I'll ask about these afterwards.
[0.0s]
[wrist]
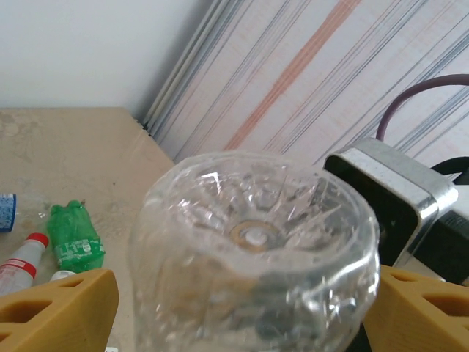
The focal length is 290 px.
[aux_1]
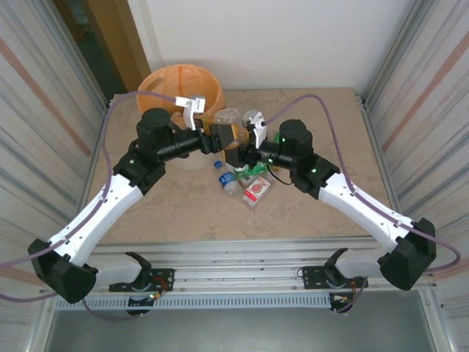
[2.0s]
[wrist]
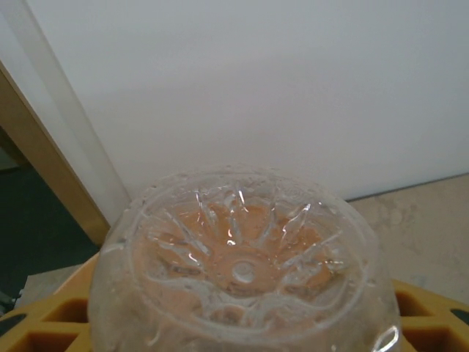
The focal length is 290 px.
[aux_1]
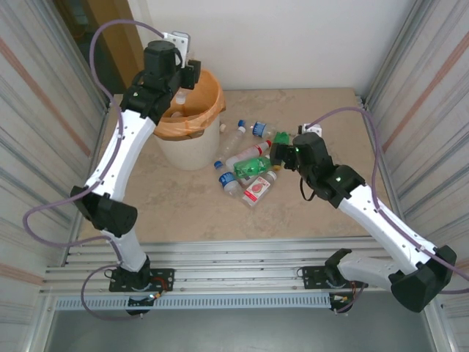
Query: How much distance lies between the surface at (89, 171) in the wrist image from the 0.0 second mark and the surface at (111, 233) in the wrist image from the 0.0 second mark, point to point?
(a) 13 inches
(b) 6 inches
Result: (b)
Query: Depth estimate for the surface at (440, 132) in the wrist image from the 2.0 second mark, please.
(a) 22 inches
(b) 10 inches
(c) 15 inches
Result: (a)
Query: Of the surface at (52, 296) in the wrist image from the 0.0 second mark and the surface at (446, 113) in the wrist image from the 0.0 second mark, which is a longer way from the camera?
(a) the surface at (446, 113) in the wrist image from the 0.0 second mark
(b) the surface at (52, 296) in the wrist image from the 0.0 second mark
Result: (a)
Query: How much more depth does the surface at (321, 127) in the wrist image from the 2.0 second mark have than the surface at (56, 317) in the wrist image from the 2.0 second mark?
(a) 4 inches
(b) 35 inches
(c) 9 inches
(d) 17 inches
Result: (d)
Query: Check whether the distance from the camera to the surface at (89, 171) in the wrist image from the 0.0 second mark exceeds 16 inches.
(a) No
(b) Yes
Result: (b)
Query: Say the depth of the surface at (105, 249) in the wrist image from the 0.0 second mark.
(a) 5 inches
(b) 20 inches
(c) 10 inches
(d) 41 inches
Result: (b)
